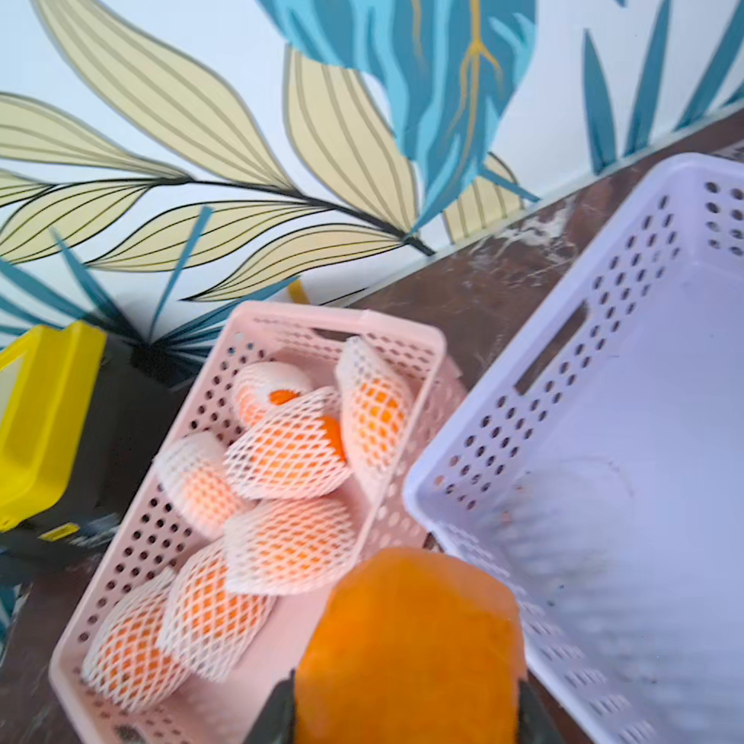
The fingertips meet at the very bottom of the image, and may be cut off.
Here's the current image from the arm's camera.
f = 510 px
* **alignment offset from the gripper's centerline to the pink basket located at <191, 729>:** 6.7 inches left, then 12.3 inches down
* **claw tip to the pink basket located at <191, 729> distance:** 16.1 inches
